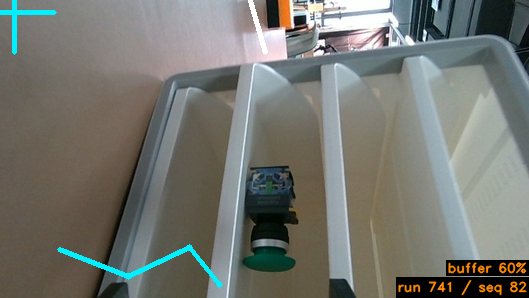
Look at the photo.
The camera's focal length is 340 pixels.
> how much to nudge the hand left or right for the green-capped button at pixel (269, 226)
Right 2 centimetres
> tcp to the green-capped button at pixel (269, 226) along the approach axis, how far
8 centimetres
